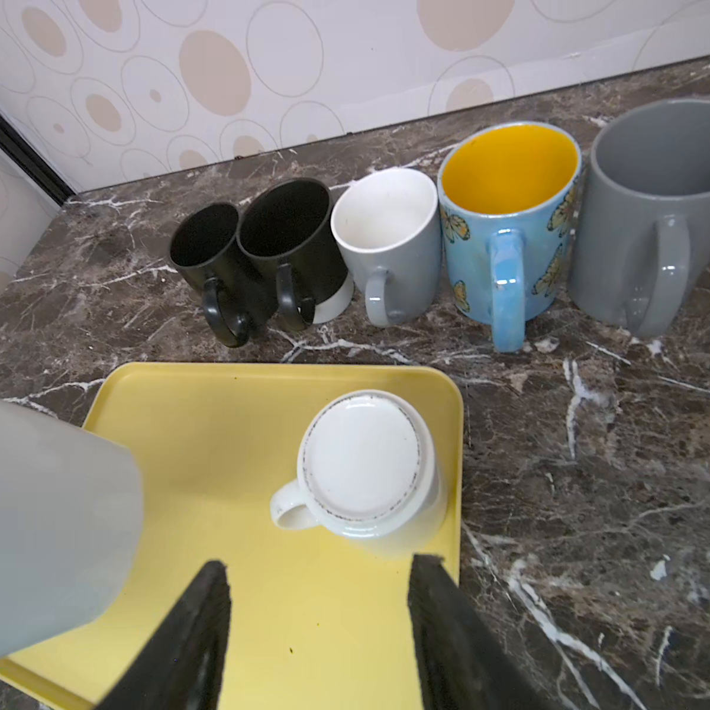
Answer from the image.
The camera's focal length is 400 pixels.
Which way is the small white cup at (365, 489), left or right of the gripper jaws?

Right

Determine which is closer to the fingertips between the wide grey cup at (681, 158) and the handle at (504, 247).

The handle

how far till the fingertips are even with the small white cup at (365, 489)

10.0 cm

